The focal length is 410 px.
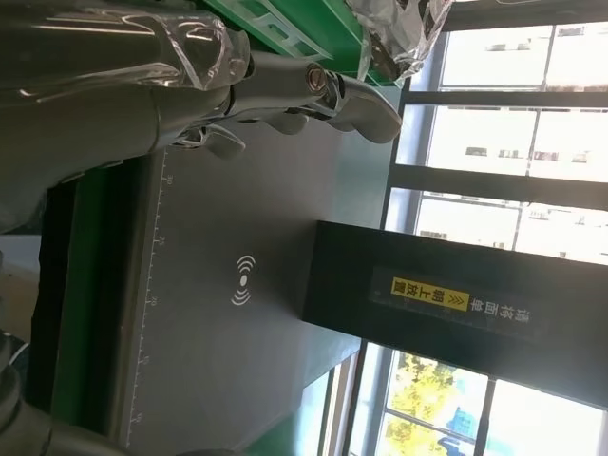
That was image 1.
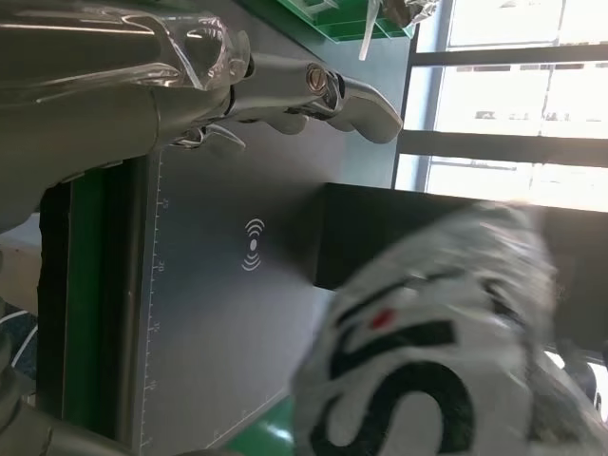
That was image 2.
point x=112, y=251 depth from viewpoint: 28.4 cm.
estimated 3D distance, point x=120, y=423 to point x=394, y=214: 35.6 cm.
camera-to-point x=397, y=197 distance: 49.5 cm.
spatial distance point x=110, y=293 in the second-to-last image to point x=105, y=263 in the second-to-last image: 2.2 cm.
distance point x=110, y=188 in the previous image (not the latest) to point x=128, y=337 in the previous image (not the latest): 11.0 cm.
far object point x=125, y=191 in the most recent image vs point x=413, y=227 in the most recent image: Point x=413, y=227 in the most recent image.
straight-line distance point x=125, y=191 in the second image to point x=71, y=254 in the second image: 5.5 cm.
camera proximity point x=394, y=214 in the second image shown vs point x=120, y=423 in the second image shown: Point x=120, y=423 in the second image shown.
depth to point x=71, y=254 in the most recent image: 27.0 cm.
